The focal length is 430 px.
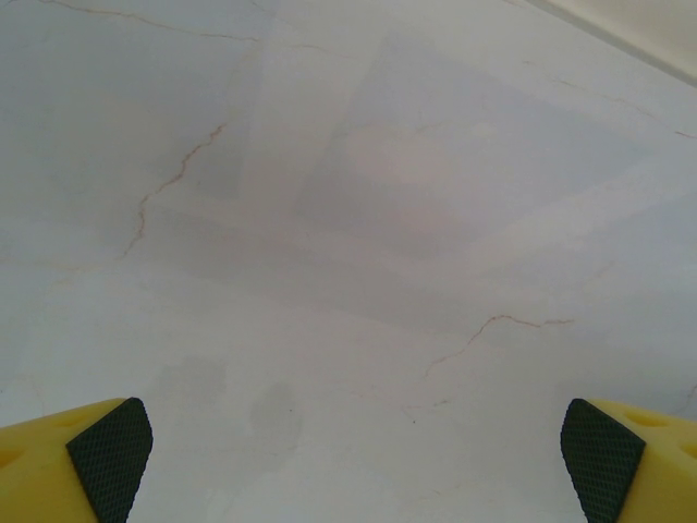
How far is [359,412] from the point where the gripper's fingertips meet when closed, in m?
0.15

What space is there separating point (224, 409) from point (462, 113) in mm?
257

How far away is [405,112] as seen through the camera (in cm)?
30.1

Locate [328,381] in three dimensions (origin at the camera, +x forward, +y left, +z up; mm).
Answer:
(235, 11, -66)

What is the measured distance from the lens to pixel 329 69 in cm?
28.9

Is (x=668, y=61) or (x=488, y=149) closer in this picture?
(x=488, y=149)

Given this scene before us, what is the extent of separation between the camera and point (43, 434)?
7.3 cm

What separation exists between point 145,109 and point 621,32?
0.46m

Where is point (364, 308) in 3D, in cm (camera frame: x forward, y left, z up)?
(25.3, -0.9, -2.8)

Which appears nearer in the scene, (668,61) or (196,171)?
(196,171)

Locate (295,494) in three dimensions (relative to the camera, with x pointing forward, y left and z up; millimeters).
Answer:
(215, 27, -118)

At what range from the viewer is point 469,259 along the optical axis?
28.7 centimetres

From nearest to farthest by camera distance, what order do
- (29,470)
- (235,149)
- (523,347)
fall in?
1. (29,470)
2. (235,149)
3. (523,347)

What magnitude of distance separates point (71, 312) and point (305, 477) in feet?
0.46

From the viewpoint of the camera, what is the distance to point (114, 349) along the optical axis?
0.20 m

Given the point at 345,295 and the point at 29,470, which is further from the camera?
the point at 345,295

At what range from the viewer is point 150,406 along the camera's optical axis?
0.668ft

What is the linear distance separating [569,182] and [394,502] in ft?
0.87

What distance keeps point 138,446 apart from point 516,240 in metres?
0.28

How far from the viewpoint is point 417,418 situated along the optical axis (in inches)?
9.70

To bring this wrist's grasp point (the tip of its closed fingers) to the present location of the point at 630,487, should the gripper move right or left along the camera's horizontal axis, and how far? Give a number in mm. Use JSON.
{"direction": "right", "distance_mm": 47}

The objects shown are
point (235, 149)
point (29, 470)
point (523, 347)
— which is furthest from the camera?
point (523, 347)

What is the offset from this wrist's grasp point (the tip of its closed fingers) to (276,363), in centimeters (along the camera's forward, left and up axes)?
(13.4, 4.0, -2.0)

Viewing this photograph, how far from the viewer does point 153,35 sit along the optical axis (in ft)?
0.83

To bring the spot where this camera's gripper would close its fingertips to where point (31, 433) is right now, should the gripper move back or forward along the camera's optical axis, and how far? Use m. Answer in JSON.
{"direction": "back", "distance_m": 0.020}

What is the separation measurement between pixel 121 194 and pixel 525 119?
0.969 feet

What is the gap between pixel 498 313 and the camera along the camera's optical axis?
0.28m
